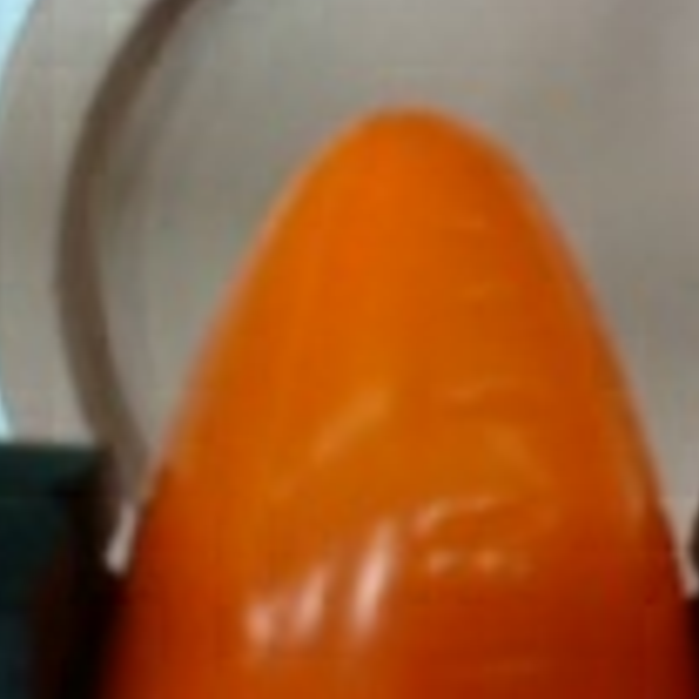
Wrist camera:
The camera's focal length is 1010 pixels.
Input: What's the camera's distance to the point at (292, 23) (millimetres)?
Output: 128mm
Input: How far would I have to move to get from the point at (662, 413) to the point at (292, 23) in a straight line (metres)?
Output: 0.070m
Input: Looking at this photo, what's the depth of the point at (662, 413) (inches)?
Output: 5.4in
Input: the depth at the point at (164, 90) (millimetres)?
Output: 131mm
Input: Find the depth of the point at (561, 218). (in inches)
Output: 5.2in
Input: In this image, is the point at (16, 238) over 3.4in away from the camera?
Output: Yep
